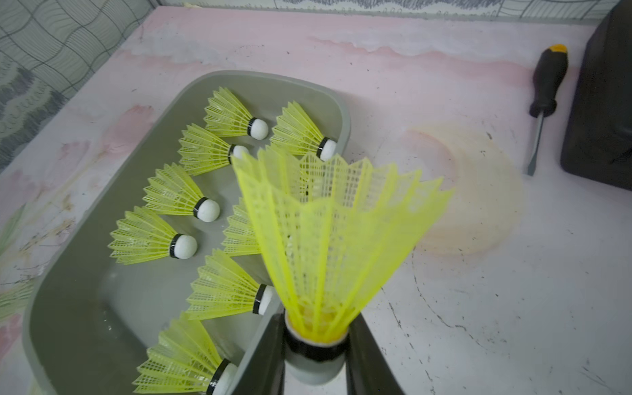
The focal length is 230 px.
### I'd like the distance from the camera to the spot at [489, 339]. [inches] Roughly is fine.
8 in

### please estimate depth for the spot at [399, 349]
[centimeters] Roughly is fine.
20 cm

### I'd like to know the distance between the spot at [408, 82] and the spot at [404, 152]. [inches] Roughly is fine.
4 in

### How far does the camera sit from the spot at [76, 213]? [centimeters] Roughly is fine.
35 cm

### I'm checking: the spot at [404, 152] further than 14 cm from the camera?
yes

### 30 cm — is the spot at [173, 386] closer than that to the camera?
yes

